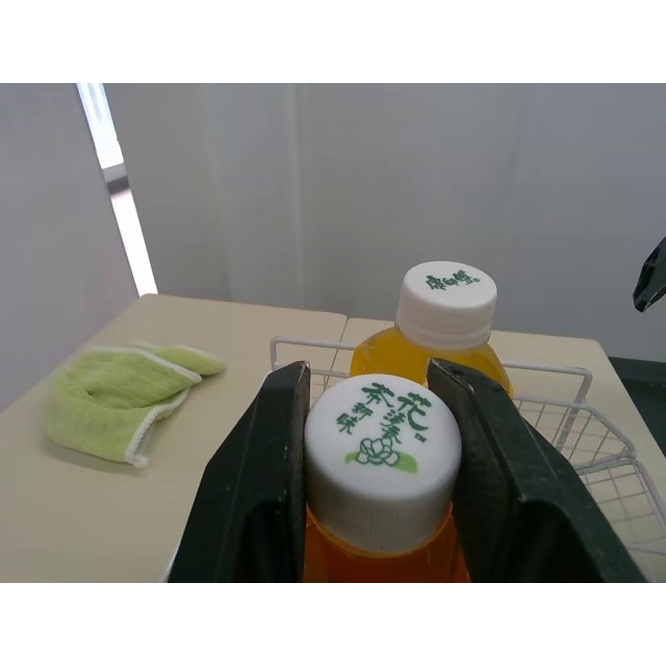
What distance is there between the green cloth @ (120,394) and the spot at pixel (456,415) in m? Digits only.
0.46
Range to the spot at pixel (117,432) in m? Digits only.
0.42
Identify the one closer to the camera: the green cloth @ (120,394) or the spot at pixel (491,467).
spot at pixel (491,467)
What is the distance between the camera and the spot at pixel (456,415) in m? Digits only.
0.08
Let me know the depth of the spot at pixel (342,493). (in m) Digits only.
0.07
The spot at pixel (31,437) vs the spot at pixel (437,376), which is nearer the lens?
spot at pixel (437,376)
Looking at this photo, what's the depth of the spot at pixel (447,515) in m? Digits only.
0.08
